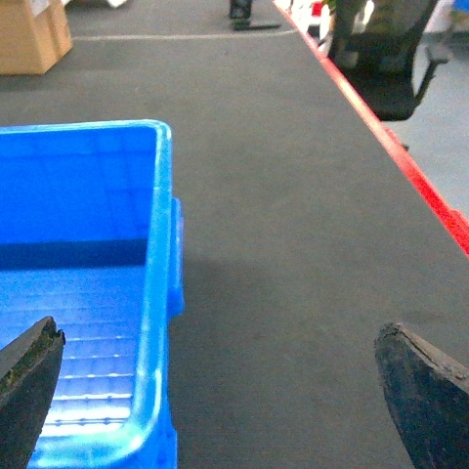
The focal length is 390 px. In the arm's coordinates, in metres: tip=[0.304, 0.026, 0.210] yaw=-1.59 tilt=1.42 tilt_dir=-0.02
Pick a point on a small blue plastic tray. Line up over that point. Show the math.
Small blue plastic tray: pixel (1, 229)
Going straight down, the gripper lands: below the picture
Offset right in the picture ≈ -0.250 m
Offset up in the picture ≈ 0.316 m
Picture right, in the arm's axes = (cos(yaw), sin(yaw)) = (cos(-1.59), sin(-1.59)) = (-0.019, -1.000)
Picture up, in the arm's axes = (-sin(yaw), cos(yaw)) = (1.000, -0.019)
Move = offset right * picture right + offset up * picture up = -0.250 * (-0.019, -1.000) + 0.316 * (1.000, -0.019) = (0.321, 0.244) m
Goal = tip + move = (0.304, 0.026) + (0.321, 0.244) = (0.625, 0.270) m
Distance to move = sqrt(0.321^2 + 0.244^2) = 0.403 m
Already lined up (within 0.02 m)? 0.403 >= 0.02, so no
